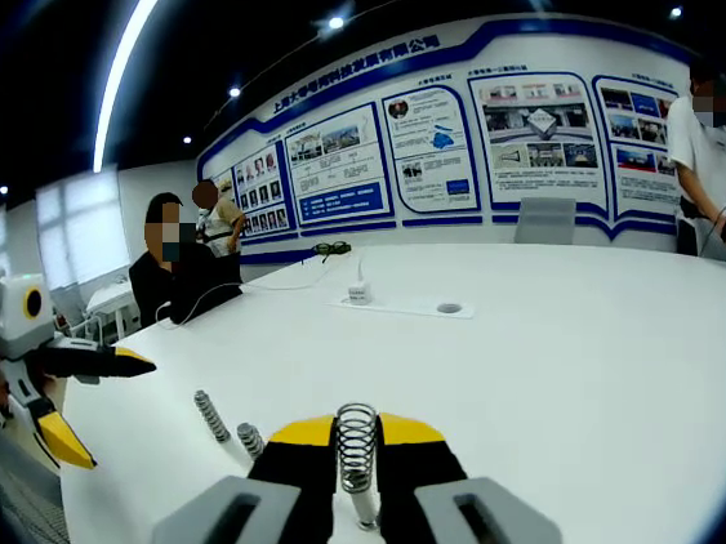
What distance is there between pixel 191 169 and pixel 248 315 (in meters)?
4.87

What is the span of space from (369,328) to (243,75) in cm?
364.5

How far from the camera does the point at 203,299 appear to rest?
2.062 feet

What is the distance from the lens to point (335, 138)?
93.82 inches

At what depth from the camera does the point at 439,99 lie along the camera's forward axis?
1.78 meters

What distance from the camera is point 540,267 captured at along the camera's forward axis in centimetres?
56.3

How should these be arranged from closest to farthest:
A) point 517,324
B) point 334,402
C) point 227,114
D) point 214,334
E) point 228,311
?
point 334,402 < point 517,324 < point 214,334 < point 228,311 < point 227,114

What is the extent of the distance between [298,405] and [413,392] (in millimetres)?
120

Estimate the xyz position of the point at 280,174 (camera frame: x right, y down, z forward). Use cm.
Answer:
(-94.6, -113.9, 290.0)

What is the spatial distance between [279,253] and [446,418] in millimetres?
3341

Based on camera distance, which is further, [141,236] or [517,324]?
[141,236]

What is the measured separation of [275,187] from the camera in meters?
3.00

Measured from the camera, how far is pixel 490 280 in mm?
535

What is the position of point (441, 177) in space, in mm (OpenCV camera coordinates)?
(624, -758, 2003)

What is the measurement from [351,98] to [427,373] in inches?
100.81

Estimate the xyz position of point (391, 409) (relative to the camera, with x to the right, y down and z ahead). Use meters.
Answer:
(0.027, 0.129, 0.232)

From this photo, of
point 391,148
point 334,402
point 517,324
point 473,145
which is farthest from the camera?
point 391,148

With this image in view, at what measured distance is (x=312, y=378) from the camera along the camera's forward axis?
300 millimetres

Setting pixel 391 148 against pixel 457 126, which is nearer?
pixel 457 126

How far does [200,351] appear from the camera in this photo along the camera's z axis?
1.324 ft

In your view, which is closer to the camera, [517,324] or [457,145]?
[517,324]

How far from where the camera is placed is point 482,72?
59.35 inches

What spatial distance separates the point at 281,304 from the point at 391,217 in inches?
75.23
